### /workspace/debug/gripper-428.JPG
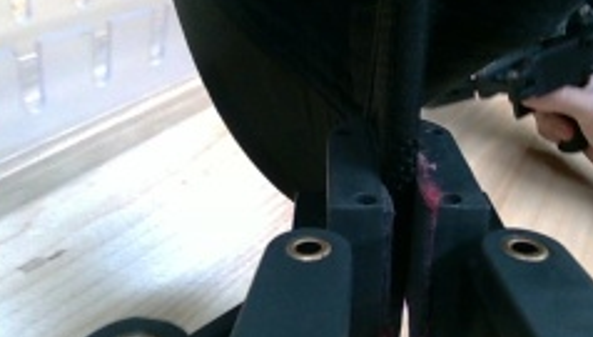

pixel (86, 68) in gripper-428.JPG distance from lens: 10.8in
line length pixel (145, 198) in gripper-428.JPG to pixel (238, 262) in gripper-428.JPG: 2.3in
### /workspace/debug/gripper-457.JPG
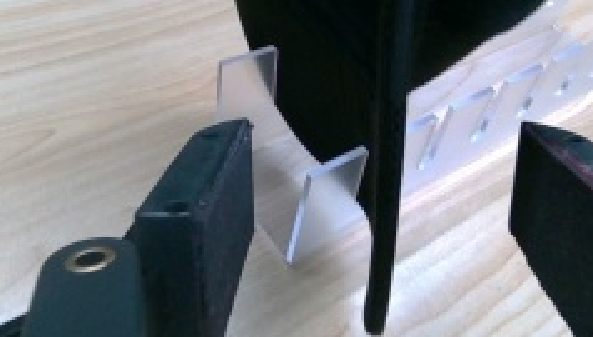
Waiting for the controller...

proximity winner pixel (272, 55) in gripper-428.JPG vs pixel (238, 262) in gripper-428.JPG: pixel (272, 55) in gripper-428.JPG
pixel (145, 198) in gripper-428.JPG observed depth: 11.2in
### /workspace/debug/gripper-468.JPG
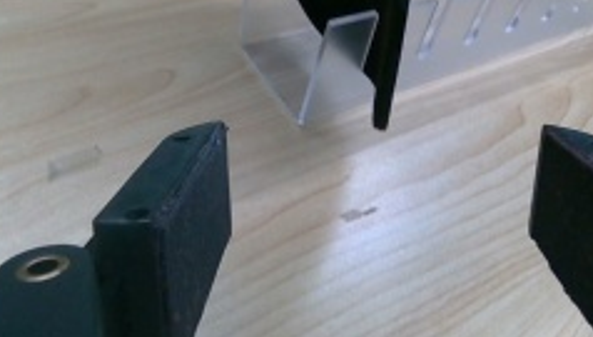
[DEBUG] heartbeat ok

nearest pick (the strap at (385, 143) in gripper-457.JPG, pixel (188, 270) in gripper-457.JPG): pixel (188, 270) in gripper-457.JPG
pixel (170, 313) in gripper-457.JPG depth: 3.0in
